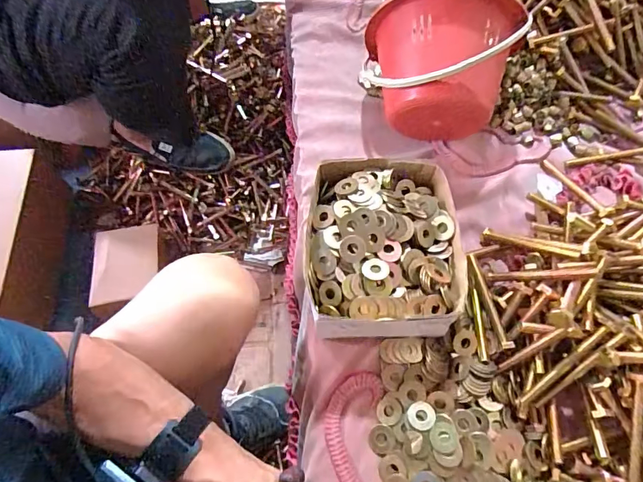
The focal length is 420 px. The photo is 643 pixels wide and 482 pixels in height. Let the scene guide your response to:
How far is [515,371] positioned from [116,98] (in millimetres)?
809

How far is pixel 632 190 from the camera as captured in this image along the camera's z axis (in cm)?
50.0

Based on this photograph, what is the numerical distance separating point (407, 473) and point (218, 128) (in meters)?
0.791

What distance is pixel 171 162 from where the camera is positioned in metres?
0.934

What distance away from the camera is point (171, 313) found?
0.410 m

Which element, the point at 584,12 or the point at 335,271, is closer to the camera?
the point at 335,271

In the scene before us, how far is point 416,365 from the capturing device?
411 millimetres

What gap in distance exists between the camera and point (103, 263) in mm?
865

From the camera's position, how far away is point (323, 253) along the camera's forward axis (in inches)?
15.79

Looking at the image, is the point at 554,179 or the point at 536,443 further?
the point at 554,179

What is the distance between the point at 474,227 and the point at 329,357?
8.64 inches

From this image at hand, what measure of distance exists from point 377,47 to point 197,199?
574 mm

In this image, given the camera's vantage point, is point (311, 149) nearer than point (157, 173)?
Yes

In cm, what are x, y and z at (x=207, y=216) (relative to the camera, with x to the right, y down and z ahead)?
(-25.9, -5.6, 96.1)

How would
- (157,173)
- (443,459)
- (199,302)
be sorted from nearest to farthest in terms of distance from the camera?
(443,459) < (199,302) < (157,173)

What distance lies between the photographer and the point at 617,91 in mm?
569

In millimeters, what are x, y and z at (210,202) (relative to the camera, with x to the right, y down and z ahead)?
(-252, -87, 956)

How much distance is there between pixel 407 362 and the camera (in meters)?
0.414

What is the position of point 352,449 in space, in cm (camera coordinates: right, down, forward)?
(2.8, 19.3, 39.1)

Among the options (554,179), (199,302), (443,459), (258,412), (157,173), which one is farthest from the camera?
(157,173)

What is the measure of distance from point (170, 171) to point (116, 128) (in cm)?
14.3

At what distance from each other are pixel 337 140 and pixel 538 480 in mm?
411

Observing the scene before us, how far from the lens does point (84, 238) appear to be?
0.989 m
